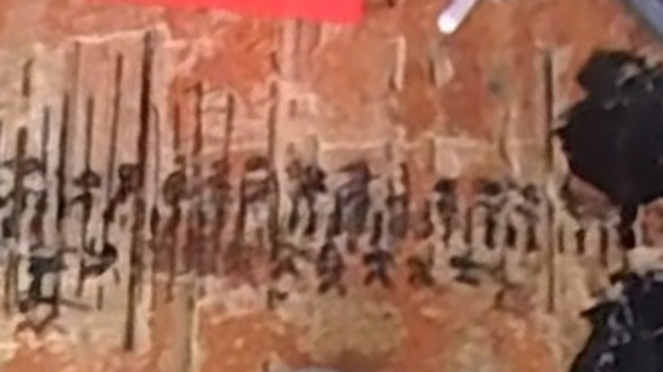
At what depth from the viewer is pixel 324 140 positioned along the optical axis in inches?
22.31

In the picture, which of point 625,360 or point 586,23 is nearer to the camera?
point 625,360

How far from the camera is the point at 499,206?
0.556m

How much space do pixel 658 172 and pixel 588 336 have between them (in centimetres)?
8.4

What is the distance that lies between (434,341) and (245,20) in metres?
0.173

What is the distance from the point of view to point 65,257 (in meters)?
0.551

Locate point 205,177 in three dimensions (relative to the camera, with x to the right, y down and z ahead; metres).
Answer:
(-0.056, -0.004, 0.561)

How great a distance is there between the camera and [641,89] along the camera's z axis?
57.5 centimetres

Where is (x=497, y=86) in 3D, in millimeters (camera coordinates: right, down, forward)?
(77, -46, 574)

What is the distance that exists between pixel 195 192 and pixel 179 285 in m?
0.042

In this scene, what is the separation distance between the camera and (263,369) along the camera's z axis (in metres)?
0.535

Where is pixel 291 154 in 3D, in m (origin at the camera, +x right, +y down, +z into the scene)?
(-0.018, -0.014, 0.564)

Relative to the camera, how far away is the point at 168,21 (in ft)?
1.919

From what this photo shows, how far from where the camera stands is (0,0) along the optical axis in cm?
59.1

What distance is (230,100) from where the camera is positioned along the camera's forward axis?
1.876 ft

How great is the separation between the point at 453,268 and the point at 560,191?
0.061 meters

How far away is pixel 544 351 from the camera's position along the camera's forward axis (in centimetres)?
53.8

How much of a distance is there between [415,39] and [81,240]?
17.7 centimetres

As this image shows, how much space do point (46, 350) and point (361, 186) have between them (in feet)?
0.508
